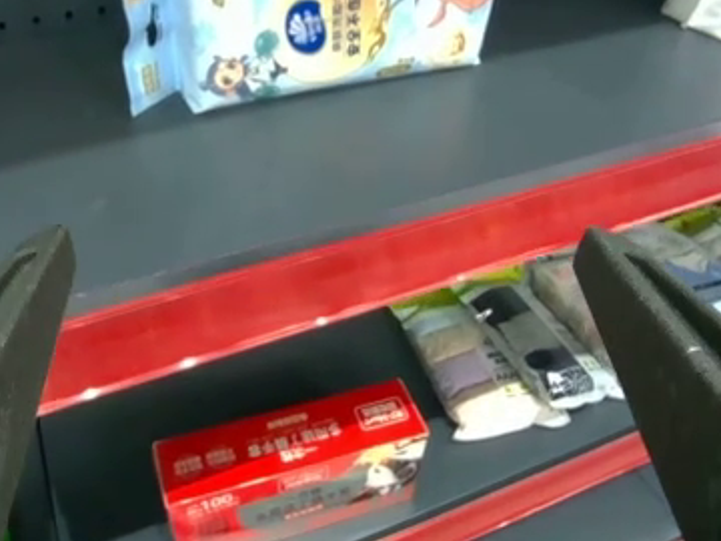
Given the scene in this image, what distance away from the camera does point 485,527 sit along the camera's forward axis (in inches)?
28.26

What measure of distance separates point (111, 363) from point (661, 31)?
0.487 m

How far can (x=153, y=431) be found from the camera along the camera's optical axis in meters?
0.720

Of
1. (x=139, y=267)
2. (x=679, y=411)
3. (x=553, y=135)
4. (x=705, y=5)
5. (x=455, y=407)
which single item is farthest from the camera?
(x=455, y=407)

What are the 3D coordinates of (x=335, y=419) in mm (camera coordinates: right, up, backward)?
(-25, -138, -601)

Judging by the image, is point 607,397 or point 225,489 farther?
point 607,397

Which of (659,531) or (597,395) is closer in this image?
(597,395)

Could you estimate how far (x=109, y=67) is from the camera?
452 millimetres

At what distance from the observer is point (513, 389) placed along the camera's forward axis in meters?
0.752

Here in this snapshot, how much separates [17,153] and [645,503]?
44.17 inches

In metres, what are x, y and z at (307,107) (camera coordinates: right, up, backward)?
(-0.036, 0.106, -0.424)

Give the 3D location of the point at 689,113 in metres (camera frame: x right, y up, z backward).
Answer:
(0.208, 0.100, -0.442)

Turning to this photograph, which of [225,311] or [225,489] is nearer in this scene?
[225,311]

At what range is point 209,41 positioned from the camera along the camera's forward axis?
37.4cm

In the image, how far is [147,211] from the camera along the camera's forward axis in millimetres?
335

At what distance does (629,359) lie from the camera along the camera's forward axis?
116 millimetres

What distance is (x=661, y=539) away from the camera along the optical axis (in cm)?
110.0

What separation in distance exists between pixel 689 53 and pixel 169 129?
387 mm

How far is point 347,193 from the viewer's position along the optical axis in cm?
35.7

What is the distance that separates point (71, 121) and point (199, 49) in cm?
9.9

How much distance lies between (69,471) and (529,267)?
2.077 ft

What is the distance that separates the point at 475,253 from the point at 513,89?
146mm

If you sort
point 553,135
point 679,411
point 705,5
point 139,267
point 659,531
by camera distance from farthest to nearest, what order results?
point 659,531, point 705,5, point 553,135, point 139,267, point 679,411
